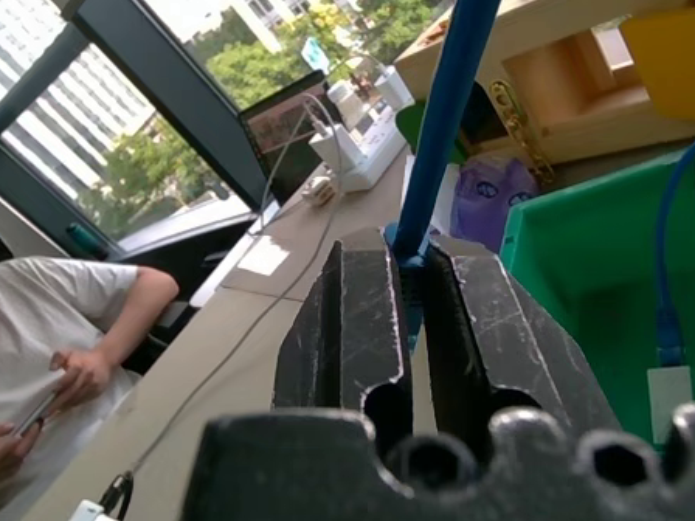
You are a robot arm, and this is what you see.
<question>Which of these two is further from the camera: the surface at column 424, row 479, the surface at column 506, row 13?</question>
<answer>surface at column 506, row 13</answer>
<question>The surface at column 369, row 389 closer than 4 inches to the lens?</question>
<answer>Yes</answer>
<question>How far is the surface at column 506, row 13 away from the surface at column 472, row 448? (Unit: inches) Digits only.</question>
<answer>17.9</answer>
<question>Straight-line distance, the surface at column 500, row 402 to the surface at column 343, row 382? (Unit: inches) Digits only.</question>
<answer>0.7</answer>
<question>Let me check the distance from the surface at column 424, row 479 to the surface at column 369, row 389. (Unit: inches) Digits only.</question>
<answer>0.4</answer>
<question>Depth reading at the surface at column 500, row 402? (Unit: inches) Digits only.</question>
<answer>2.7</answer>
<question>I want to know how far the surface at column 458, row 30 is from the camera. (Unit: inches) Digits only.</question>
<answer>3.0</answer>
